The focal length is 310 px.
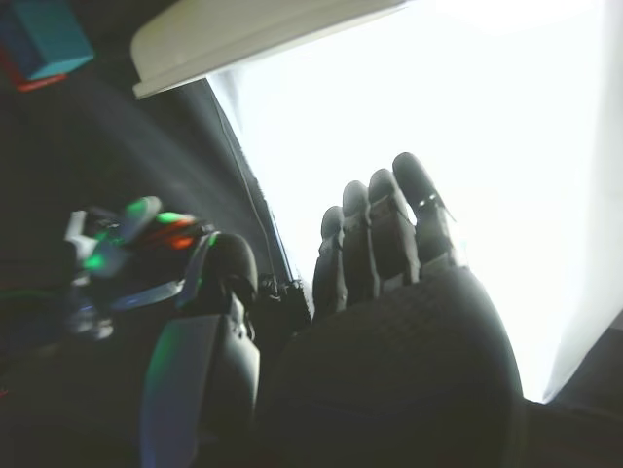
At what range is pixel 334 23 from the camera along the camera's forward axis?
0.163 meters
